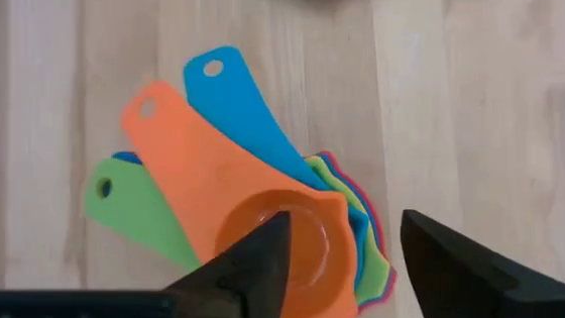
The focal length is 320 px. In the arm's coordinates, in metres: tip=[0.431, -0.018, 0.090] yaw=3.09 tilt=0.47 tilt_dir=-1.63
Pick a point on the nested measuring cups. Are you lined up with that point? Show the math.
Nested measuring cups: pixel (314, 248)
Spot straight below the gripper: (338, 218)
Offset right in the image ≈ -0.009 m
Offset up in the image ≈ -0.012 m
Image right, in the arm's axes = (cos(yaw), sin(yaw)) = (cos(3.09), sin(3.09)) = (-0.999, 0.052)
Image up, in the arm's axes = (-sin(yaw), cos(yaw)) = (-0.052, -0.999)
Move = offset right × image right + offset up × image up = -0.009 × (-0.999, 0.052) + (-0.012) × (-0.052, -0.999) = (0.010, 0.012) m
New position = tip + move = (0.431, -0.018) + (0.010, 0.012) = (0.441, -0.006) m
Distance to move = √(0.010² + 0.012²) = 0.016 m
Lined up (within 0.02 m)? 0.016 < 0.02, so yes
